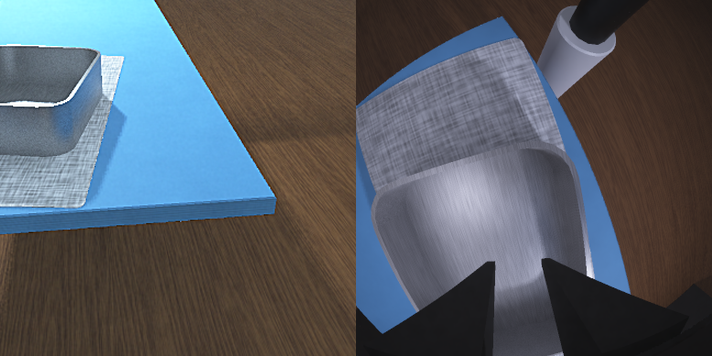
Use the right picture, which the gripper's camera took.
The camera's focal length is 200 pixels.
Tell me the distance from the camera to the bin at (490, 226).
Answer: Roughly 0.251 meters from the viewpoint.
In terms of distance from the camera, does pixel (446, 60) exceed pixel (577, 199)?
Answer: yes
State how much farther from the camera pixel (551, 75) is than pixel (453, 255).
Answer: Depth difference is 0.090 meters.
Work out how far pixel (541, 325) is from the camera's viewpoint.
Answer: Its depth is about 0.278 meters.
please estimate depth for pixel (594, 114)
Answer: About 0.916 meters from the camera.
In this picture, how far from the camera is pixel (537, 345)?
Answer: Roughly 0.236 meters from the viewpoint.
